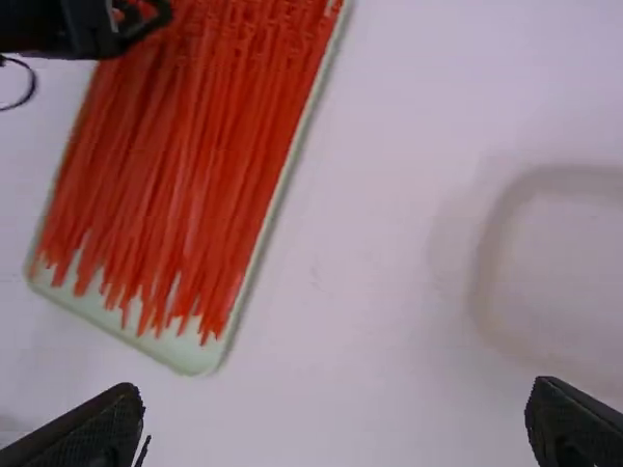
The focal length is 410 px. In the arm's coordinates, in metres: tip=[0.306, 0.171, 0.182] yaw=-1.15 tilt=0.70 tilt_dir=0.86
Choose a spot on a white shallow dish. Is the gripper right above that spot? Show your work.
White shallow dish: at (581, 270)
Going straight down, the gripper lands at: (437, 349)
Offset right in the picture ≈ 0.097 m
Offset up in the picture ≈ 0.052 m
Picture right, in the arm's axes = (cos(yaw), sin(yaw)) = (cos(-1.15), sin(-1.15)) = (0.408, -0.913)
Picture up, in the arm's axes = (-sin(yaw), cos(yaw)) = (0.913, 0.408)
Move = offset right × picture right + offset up × picture up = 0.097 × (0.408, -0.913) + 0.052 × (0.913, 0.408) = (0.087, -0.067) m
Goal = tip + move = (0.306, 0.171) + (0.087, -0.067) = (0.393, 0.104) m
Distance to move = √(0.087² + (-0.067)²) = 0.110 m
Lined up (within 0.02 m)? 0.110 ≥ 0.02, so no
